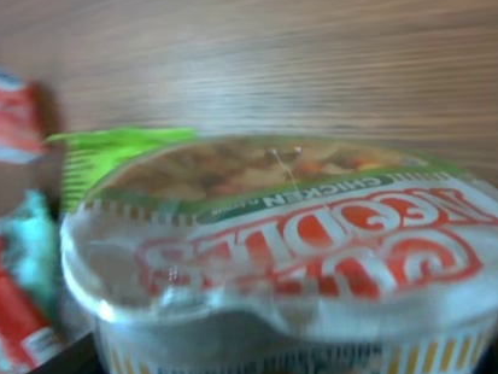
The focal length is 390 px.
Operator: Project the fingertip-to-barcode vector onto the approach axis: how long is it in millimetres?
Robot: About 93 mm
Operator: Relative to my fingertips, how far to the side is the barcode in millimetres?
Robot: Left by 152 mm
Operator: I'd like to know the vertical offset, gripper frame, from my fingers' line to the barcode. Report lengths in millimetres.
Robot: Down by 116 mm
